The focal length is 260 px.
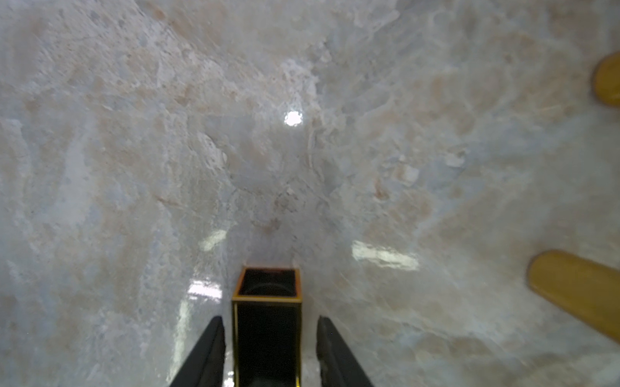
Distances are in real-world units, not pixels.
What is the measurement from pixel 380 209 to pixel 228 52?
7.9cm

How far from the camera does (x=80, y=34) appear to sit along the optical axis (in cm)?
8.3

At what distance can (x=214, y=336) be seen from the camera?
80 millimetres

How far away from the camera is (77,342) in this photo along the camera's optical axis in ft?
0.329

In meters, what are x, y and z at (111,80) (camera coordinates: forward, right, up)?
(0.086, -0.075, 0.040)

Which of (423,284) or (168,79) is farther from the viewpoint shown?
(423,284)

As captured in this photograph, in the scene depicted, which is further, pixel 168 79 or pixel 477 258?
pixel 477 258

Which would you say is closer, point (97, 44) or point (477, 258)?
point (97, 44)

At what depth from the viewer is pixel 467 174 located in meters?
0.103

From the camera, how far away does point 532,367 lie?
11.7cm

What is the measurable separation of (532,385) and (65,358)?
0.640 ft

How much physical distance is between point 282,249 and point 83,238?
0.268ft

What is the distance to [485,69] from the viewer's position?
98 mm

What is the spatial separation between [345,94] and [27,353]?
17.0 cm

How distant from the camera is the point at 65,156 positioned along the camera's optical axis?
8.9 centimetres

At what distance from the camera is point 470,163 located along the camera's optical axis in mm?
103

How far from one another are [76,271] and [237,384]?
0.262ft

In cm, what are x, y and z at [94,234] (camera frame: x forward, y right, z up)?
(9.4, -8.8, -1.6)

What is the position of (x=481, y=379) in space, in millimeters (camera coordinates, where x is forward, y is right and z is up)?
(116, 67, -69)

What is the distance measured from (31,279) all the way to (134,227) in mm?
52

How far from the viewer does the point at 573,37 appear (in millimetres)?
99
